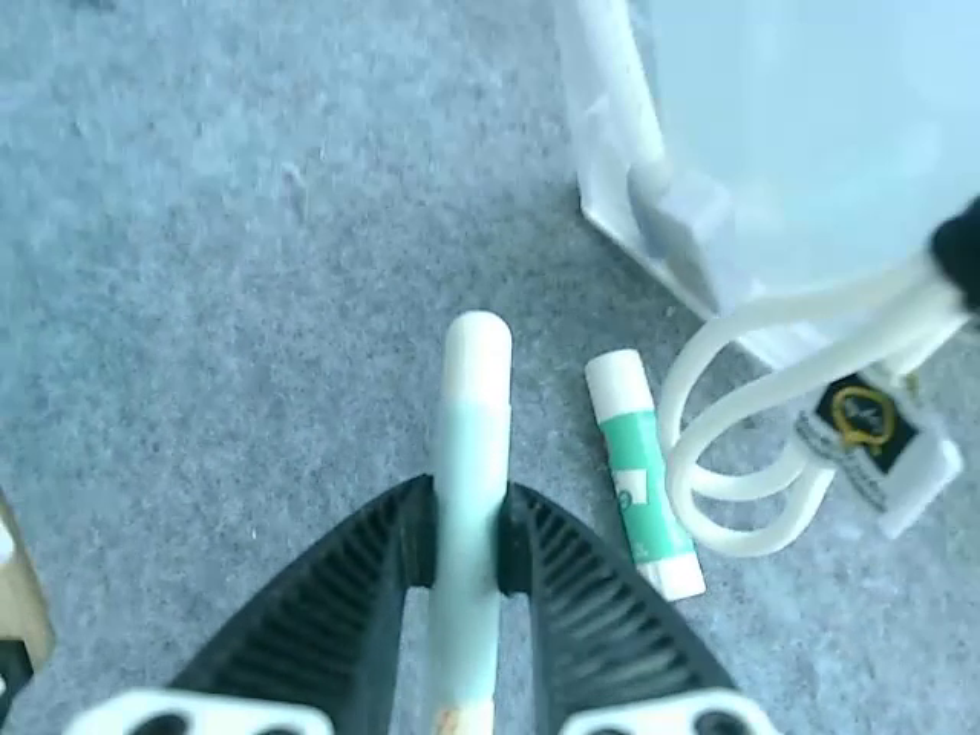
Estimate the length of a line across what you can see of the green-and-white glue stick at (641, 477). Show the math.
Real size ≈ 8.2 cm
Edges: (606, 352), (676, 598)
Size in pixels = √((676 - 606)² + (598 - 352)²) = 256 px
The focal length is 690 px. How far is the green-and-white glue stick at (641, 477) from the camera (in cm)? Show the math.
Distance from the camera = focal length × real size / size in pixels = 690 × 8.2 / 256 = 22.1 cm
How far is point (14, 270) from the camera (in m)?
0.226
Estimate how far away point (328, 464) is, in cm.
22.4
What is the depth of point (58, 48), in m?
0.256
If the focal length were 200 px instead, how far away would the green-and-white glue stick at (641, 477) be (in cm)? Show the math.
Distance from the camera = focal length × real size / size in pixels = 200 × 8.2 / 256 = 6.4 cm
